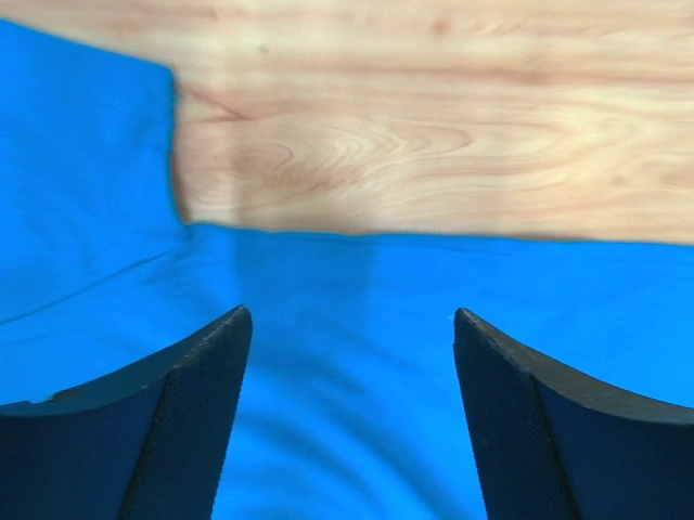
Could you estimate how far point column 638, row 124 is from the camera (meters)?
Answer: I'd estimate 0.22m.
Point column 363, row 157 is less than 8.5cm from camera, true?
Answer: no
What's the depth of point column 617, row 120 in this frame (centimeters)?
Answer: 22cm or so.
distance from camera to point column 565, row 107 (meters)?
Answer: I'd say 0.21m.
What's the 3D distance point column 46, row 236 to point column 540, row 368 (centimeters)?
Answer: 20cm or so.
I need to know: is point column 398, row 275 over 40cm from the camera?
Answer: no
